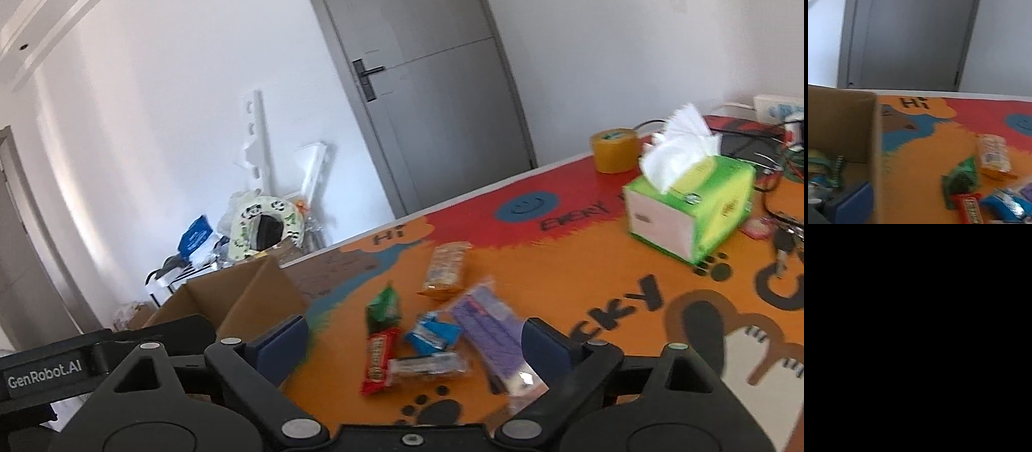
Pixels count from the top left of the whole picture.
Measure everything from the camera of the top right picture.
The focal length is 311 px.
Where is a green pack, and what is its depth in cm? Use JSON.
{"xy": [961, 179], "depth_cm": 34.5}
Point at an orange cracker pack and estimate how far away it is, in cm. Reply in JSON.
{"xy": [995, 156], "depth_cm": 42.3}
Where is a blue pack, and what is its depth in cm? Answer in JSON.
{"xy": [1007, 204], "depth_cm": 33.1}
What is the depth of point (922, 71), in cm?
214.9
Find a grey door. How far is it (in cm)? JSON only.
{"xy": [932, 0], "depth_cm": 192.6}
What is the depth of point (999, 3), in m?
1.782
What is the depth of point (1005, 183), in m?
0.409
